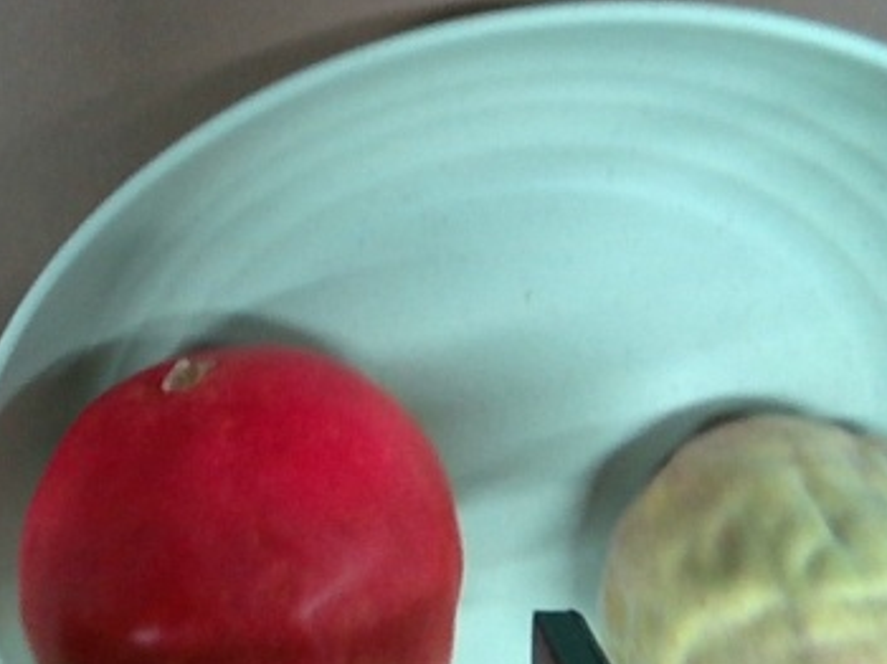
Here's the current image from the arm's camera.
Q: teleop check: sideways distance from claw to the plate located at (586,224) in millimeters?
A: right: 62
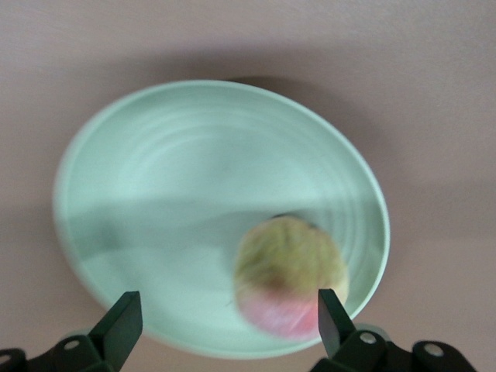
Q: teleop check: sideways distance from claw to the green plate located at (183,164) in millimeters?
A: left: 34
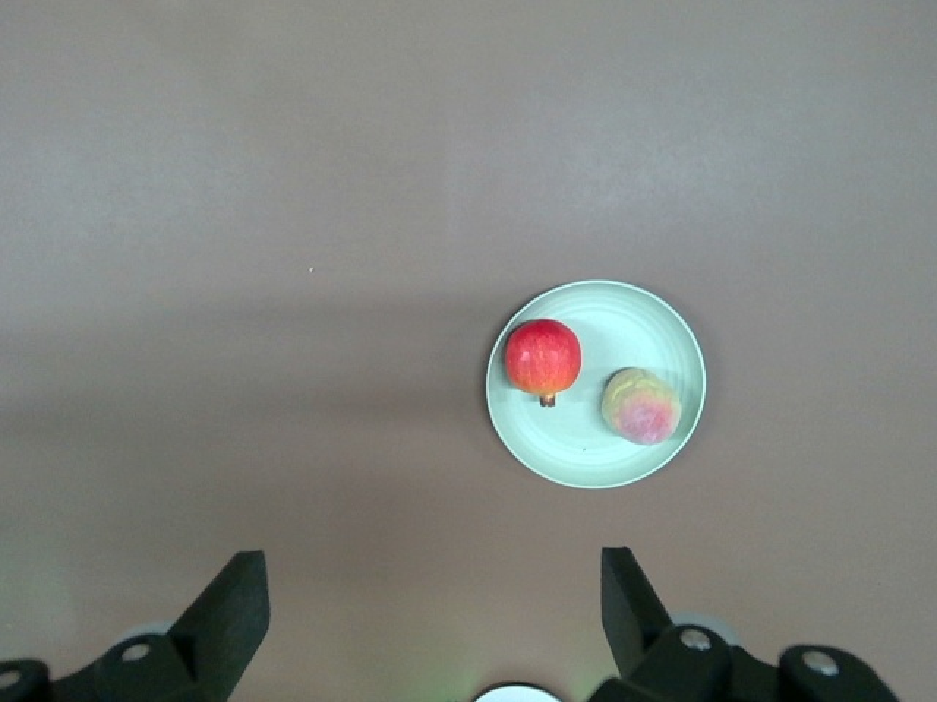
Q: teleop check: sideways distance from claw to the pomegranate located at (542,354) in millimeters?
A: right: 83
